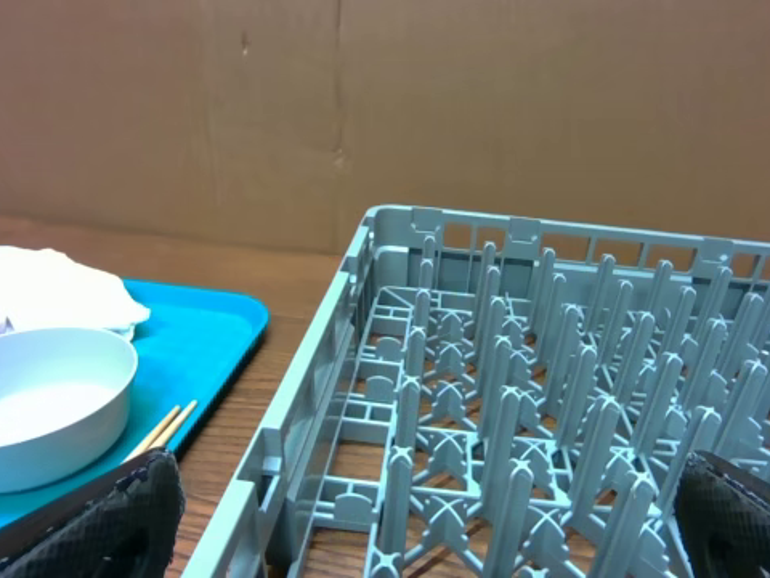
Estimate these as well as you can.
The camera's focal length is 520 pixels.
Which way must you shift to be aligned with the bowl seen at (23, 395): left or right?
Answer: left
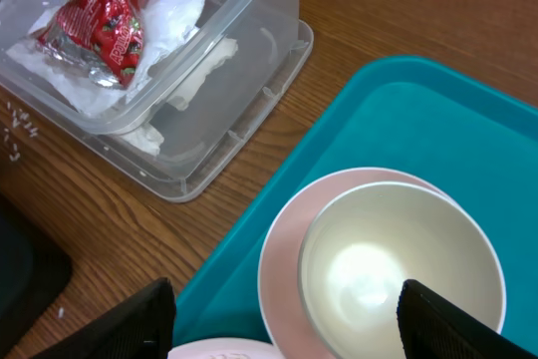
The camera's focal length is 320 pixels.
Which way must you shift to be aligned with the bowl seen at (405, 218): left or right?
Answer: right
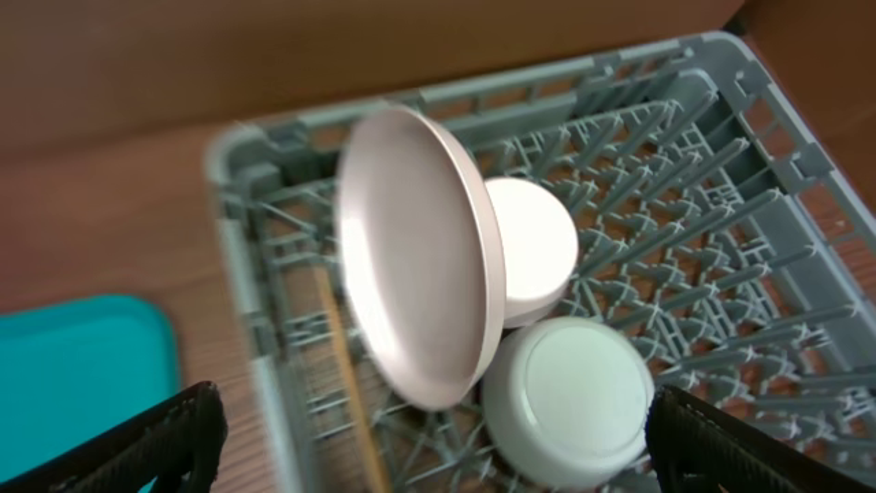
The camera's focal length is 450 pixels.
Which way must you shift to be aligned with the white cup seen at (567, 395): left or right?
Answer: right
